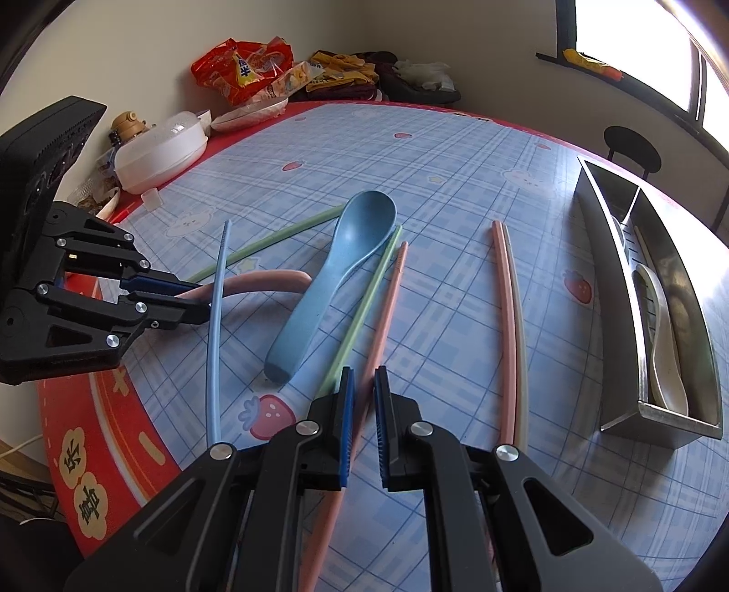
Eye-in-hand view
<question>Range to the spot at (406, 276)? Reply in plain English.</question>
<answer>Around 0.174 m.</answer>
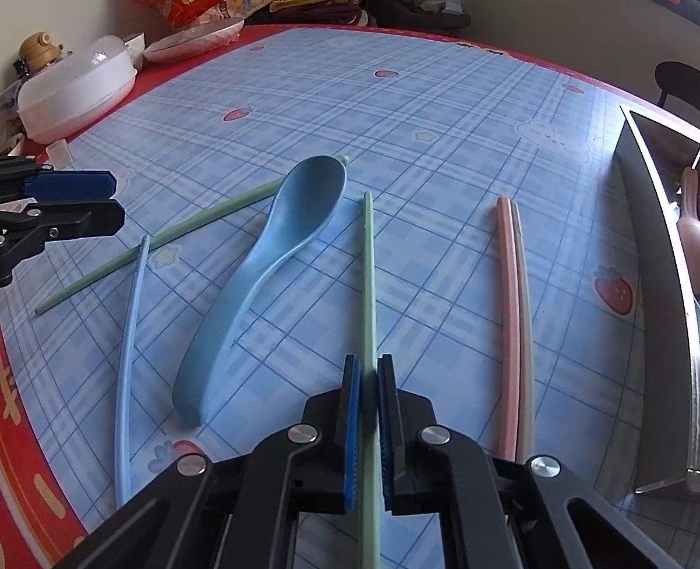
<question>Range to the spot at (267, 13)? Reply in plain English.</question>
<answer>Around 0.663 m.</answer>
